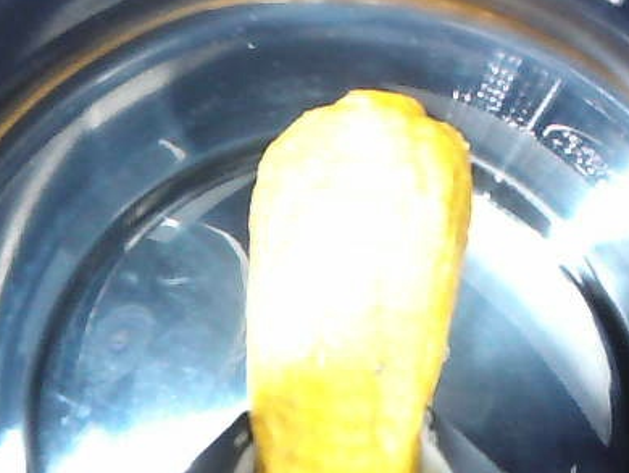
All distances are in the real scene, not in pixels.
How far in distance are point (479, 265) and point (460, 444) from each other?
7.7cm

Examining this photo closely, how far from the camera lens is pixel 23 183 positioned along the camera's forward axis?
0.158 meters

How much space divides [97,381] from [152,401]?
14mm

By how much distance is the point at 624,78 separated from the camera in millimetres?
146

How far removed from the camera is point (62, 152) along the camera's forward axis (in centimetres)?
16.1

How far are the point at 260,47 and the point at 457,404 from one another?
3.80 inches

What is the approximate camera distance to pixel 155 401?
0.178 metres

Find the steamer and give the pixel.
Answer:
(50,309)

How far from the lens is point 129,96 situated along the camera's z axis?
0.162 metres

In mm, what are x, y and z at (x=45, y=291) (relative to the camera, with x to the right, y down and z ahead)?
(-62, 13, 171)

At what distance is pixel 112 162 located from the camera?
6.62 inches

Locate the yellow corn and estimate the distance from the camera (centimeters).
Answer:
(357, 375), 11.3 centimeters

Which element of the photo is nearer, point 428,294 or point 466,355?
point 428,294

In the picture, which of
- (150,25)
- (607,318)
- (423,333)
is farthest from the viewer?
(607,318)

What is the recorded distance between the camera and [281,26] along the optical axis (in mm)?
161

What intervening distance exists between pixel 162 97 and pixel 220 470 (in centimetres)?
9.0

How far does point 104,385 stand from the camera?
7.03 inches

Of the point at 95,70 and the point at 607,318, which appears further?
the point at 607,318

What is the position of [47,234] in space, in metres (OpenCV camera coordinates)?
(-0.060, 0.000, 0.167)
